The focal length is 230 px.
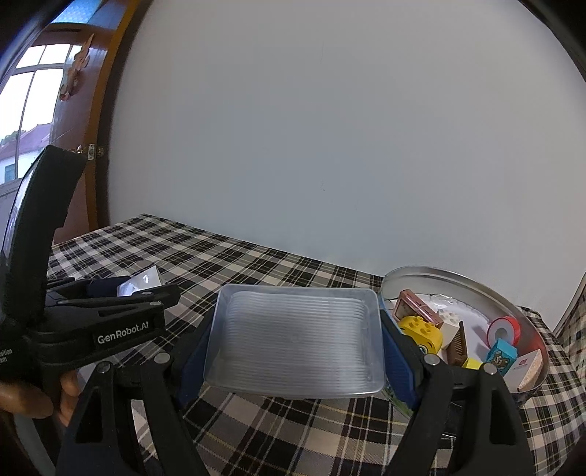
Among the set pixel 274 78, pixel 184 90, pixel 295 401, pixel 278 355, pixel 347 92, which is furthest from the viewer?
pixel 184 90

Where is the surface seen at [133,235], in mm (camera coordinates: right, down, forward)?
(-374, -40, 422)

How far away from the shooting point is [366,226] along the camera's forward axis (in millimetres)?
403

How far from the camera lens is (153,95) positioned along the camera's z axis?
45.4 cm

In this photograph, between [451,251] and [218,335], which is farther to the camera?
[451,251]

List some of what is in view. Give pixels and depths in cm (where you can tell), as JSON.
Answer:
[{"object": "round tin", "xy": [476, 289], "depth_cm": 28.5}, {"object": "clear plastic tray", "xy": [297, 339]}]

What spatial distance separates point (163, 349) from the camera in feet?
0.602

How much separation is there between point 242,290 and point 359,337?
60 mm

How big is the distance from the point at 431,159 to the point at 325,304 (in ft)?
1.207

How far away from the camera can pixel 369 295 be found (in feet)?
0.348

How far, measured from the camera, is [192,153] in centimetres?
47.2

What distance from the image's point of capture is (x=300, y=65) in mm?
331

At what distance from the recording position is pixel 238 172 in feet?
1.480

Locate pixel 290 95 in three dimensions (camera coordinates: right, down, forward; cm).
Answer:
(-0.8, -30.9, 36.3)

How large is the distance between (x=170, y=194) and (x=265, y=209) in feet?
0.967

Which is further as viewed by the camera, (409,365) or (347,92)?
(347,92)

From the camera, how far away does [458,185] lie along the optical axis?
1.042 ft

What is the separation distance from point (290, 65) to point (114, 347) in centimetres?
50.3
